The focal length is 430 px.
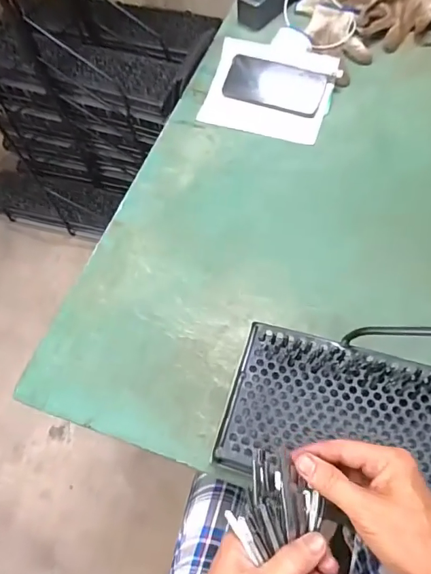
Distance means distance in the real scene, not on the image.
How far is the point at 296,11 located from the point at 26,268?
939mm

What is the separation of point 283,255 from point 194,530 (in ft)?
1.194

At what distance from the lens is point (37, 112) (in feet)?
4.111

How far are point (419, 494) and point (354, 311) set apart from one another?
26.1cm

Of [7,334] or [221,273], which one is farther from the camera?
[7,334]

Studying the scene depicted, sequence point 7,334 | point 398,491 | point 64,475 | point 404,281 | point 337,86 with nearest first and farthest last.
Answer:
1. point 398,491
2. point 404,281
3. point 337,86
4. point 64,475
5. point 7,334

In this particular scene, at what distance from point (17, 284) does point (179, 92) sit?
0.762m

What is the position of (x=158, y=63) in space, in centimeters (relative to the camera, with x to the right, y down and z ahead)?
(-14.5, -56.7, 108.6)

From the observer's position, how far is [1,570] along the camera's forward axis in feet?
3.116

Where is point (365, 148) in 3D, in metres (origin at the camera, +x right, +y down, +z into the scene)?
(0.233, -0.216, 0.668)

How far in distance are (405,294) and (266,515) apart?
12.85 inches

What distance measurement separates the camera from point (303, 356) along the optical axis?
438 mm

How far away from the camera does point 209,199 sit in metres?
0.635

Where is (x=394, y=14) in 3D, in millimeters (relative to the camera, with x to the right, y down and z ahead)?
(334, -508, 799)

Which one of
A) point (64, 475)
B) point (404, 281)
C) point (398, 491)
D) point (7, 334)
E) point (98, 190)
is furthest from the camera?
point (98, 190)

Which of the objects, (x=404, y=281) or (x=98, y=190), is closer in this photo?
(x=404, y=281)

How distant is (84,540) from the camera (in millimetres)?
969

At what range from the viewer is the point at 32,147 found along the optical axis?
1332mm

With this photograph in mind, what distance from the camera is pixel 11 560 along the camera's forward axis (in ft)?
3.141

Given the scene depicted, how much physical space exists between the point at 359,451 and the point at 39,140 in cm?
131.7

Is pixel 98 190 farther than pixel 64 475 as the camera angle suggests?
Yes

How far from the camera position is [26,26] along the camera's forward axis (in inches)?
37.71

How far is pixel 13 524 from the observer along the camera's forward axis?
39.20 inches
